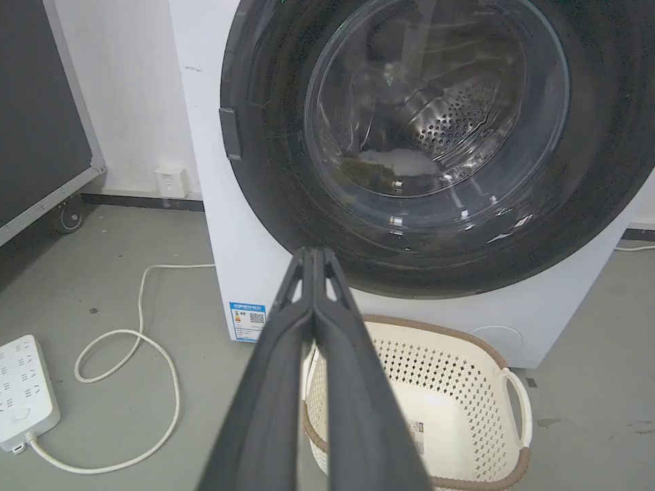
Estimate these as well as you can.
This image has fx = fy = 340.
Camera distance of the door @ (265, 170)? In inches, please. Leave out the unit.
16.9
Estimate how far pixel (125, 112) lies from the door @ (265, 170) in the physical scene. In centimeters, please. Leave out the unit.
85.2
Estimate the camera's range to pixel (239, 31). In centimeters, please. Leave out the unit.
34.1
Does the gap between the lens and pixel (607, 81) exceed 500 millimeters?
no
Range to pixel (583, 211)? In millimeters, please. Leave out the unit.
396
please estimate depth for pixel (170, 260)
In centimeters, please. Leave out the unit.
95.6
